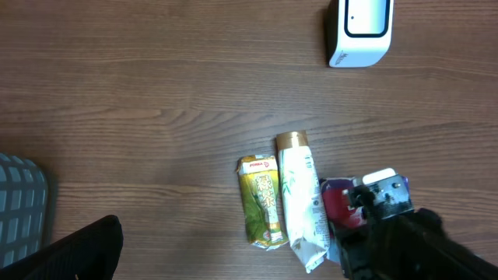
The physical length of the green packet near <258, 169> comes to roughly 0.135 m.
